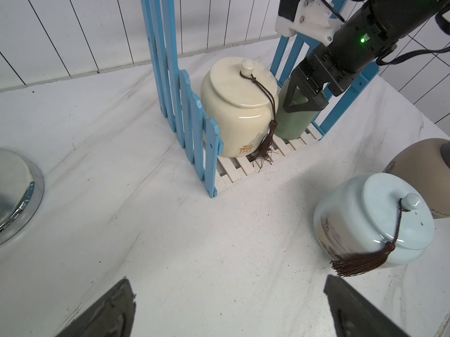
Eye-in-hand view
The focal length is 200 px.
Prompt: What up/down adjustment of the end effector, in its own frame, centers it on the green canister in inches? Just the number. Positive means up.
Response: +0.2

Prompt: Where is the green canister left-right relative to the gripper fingers, and how far in inches? Just the number. Count left as positive.
Response: -5.1

Prompt: How far past the fingertips, in the pointing direction, is the green canister in inches? Just the number.
Response: 11.7

